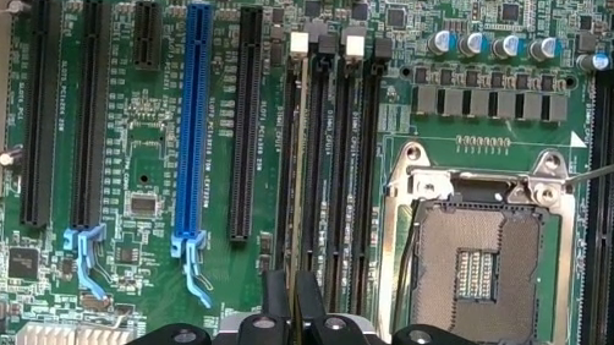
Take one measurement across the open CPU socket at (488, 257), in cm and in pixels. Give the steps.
Physical size ≈ 7.7 cm
Edges: (383, 251), (572, 262)
Size in the image = sqrt((572 - 383)^2 + (262 - 251)^2) = 189 px
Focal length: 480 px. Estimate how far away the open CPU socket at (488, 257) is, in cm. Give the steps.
Distance from the camera = focal length * physical size / size in the image = 480 * 7.7 / 189 = 19.6 cm
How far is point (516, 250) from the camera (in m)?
0.19
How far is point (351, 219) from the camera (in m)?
0.19
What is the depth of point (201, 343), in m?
0.10
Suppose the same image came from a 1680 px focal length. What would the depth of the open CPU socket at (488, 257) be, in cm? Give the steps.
Distance from the camera = focal length * physical size / size in the image = 1680 * 7.7 / 189 = 68.4 cm
